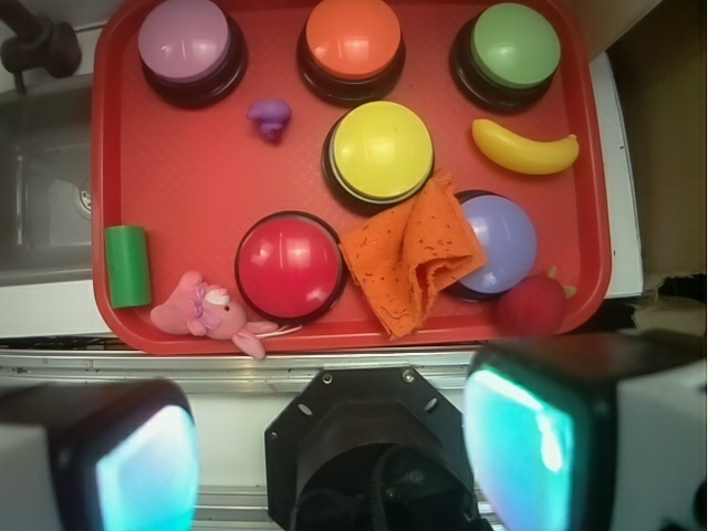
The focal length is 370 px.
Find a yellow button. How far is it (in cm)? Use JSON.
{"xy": [384, 151], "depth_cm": 26.1}
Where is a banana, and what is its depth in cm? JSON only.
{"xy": [526, 149], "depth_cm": 27.6}
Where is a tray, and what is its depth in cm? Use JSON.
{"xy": [198, 188], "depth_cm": 29.3}
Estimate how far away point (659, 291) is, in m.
0.293
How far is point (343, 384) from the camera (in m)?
0.271
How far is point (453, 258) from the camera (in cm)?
23.7
